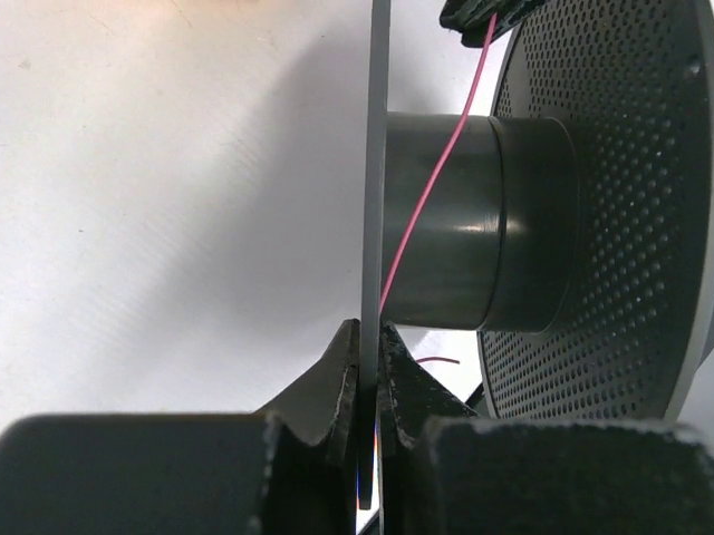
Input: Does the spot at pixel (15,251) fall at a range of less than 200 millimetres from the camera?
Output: No.
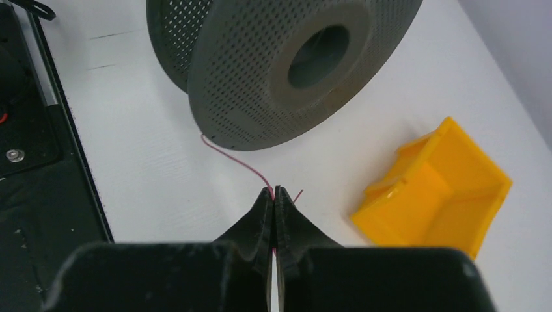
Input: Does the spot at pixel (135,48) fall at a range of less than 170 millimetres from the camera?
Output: No.
